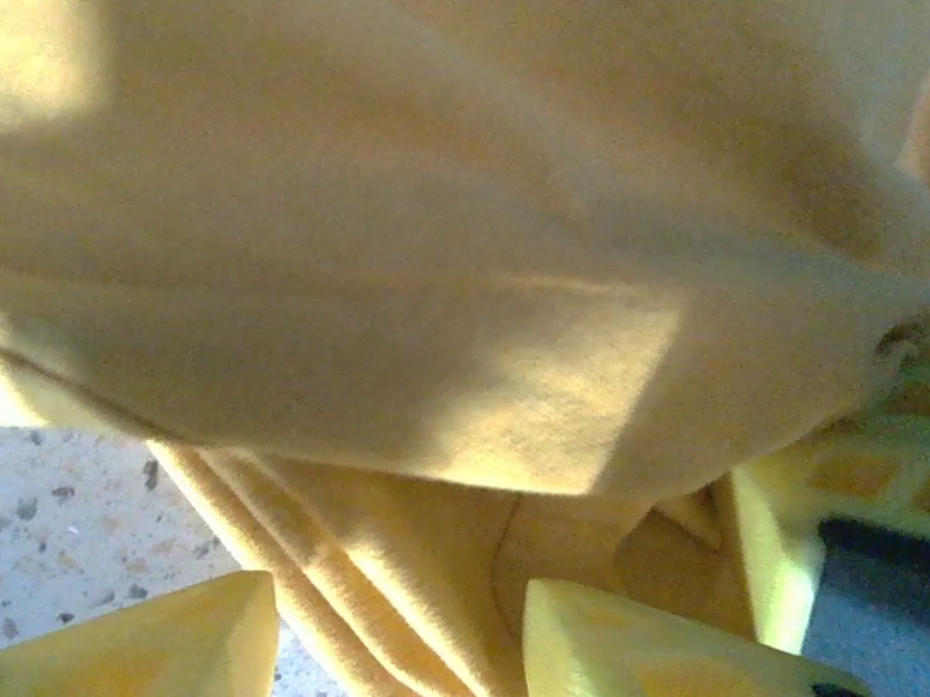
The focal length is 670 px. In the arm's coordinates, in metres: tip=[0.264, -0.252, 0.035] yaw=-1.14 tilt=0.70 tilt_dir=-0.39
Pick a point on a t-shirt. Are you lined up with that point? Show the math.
T-shirt: at (408, 557)
Going straight down, the gripper lands at: (394, 608)
Offset right in the image ≈ 0.002 m
Offset up in the image ≈ 0.008 m
Image right, in the arm's axes = (cos(yaw), sin(yaw)) = (cos(-1.14), sin(-1.14)) = (0.418, -0.909)
Image up, in the arm's axes = (-sin(yaw), cos(yaw)) = (0.909, 0.418)
Move = offset right × image right + offset up × image up = 0.002 × (0.418, -0.909) + 0.008 × (0.909, 0.418) = (0.008, 0.002) m
Goal = tip + move = (0.264, -0.252) + (0.008, 0.002) = (0.272, -0.250) m
Distance to move = √(0.008² + 0.002²) = 0.008 m
Lined up (within 0.02 m)? 0.008 < 0.02, so yes
